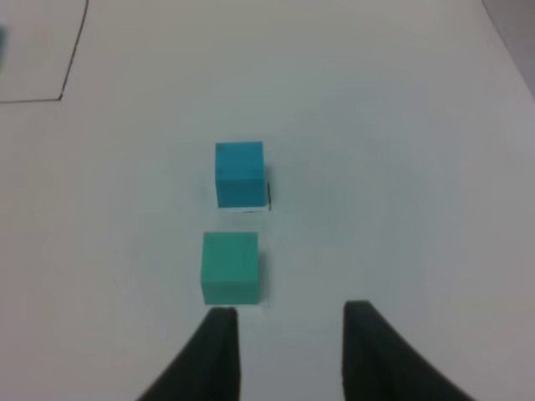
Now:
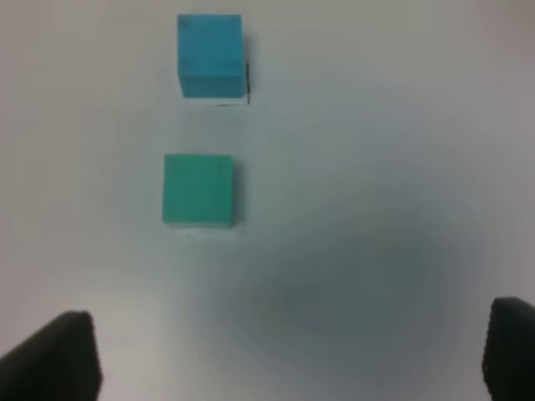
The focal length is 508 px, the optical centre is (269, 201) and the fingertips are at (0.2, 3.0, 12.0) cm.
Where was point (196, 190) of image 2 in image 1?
[229, 257]
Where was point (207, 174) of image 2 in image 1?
[238, 244]
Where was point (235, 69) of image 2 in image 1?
[257, 174]
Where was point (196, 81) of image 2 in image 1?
[228, 186]
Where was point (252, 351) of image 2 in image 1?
out of view
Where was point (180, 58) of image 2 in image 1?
[217, 170]
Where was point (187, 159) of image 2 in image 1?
[222, 235]
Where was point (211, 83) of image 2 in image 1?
[240, 188]
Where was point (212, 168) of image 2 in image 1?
[242, 240]
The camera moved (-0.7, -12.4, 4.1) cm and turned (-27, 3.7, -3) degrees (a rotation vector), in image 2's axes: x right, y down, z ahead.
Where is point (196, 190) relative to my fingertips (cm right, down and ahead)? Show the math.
Same point in image 1: (229, 257)
Lens distortion: small
With the camera's turn undone = (229, 257) rotated by (27, -3.7, 3) degrees = (195, 5)
Disparity in y = 5 − 190 = -185 px
Pixels from centre = 5 − 201 = -196 px
Depth = (focal length × move down − pixels from centre × move ahead) ÷ disparity = (508 × (-12.4) − (-196) × 4.1) ÷ (-185) = (-6299.2 − (-803.6)) ÷ (-185) = -5495.6 ÷ (-185) = 29.7 cm
Right of the camera = (x − centre x) × depth ÷ focal length = (196 − 269) × 29.7 ÷ 508 = -4.3 cm
Down from the camera = (y − centre y) × depth ÷ focal length = (190 − 201) × 29.7 ÷ 508 = -0.6 cm
From the fingertips = (right, down, depth) − fingertips = (-4.3, -0.6, 29.7) − (0.2, 3.0, 12.0) = (-4.5, -3.6, 17.7) cm
If I closed now, would that point be between the fingertips? no
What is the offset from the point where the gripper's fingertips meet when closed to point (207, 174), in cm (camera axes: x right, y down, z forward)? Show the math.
Same point in image 1: (238, 244)
Lens distortion: small
With the camera's turn undone = (238, 244) rotated by (27, -3.7, 3) degrees = (205, -9)
Disparity in y = -9 − 174 = -183 px
Pixels from centre = -9 − 201 = -210 px
Depth = (focal length × move down − pixels from centre × move ahead) ÷ disparity = (508 × (-12.4) − (-210) × 4.1) ÷ (-183) = (-6299.2 − (-861)) ÷ (-183) = -5438.2 ÷ (-183) = 29.7 cm
Right of the camera = (x − centre x) × depth ÷ focal length = (207 − 269) × 29.7 ÷ 508 = -3.6 cm
Down from the camera = (y − centre y) × depth ÷ focal length = (174 − 201) × 29.7 ÷ 508 = -1.6 cm
From the fingertips = (right, down, depth) − fingertips = (-3.6, -1.6, 29.7) − (0.2, 3.0, 12.0) = (-3.8, -4.6, 17.7) cm
If I closed now, would that point be between the fingertips? no
